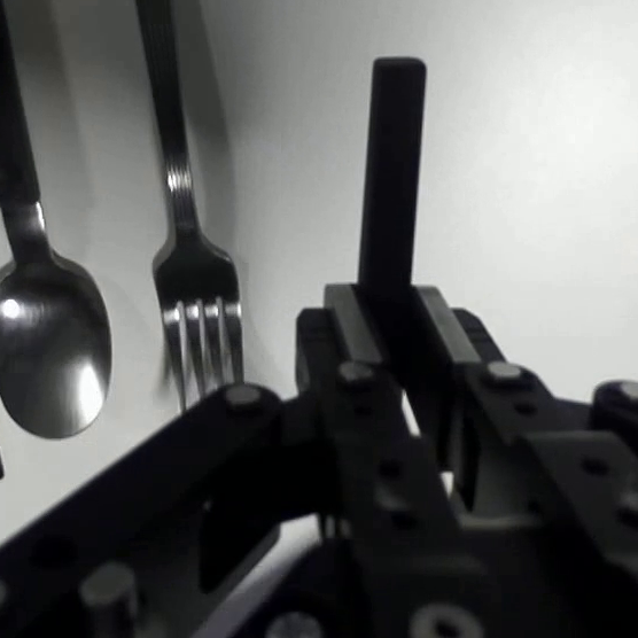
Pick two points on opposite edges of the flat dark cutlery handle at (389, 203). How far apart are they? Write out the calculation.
Real span ≈ 4.9 cm
Edges: (383, 299), (400, 57)
Span in the image = √((400 - 383)² + (299 - 57)²) = 243 px
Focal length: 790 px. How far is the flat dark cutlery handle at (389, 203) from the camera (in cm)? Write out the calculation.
Distance = focal length · real span / span in the image = 790 · 4.9 / 243 = 15.9 cm
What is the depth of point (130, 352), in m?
0.266
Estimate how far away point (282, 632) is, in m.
0.077
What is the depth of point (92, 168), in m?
0.239
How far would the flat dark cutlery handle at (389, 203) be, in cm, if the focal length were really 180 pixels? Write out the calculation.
Distance = focal length · real span / span in the image = 180 · 4.9 / 243 = 3.6 cm
